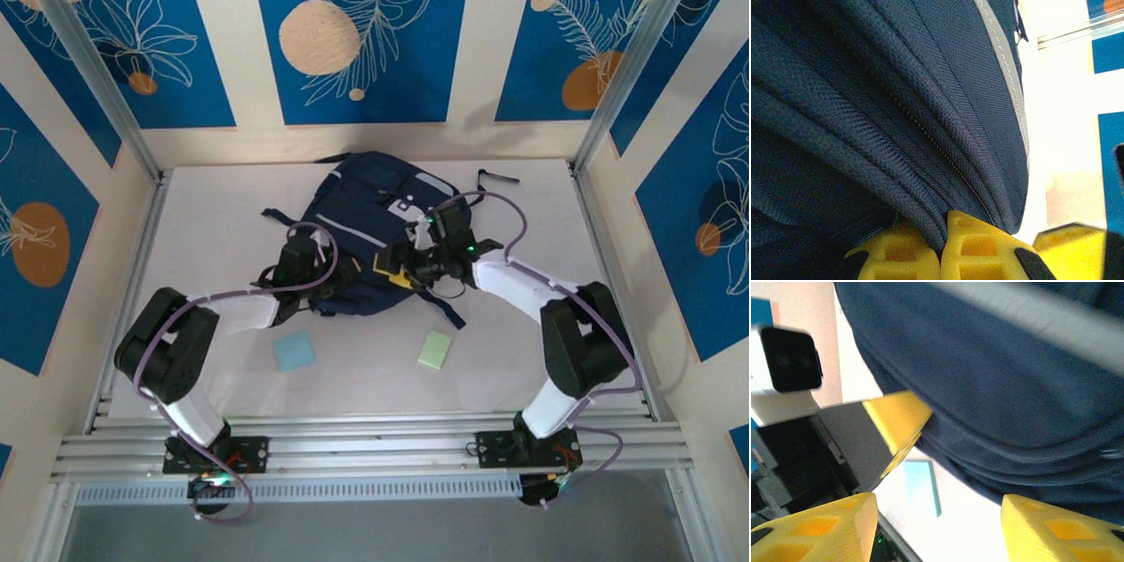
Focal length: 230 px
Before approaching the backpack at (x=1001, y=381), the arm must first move 3 centimeters right and 4 centimeters up.
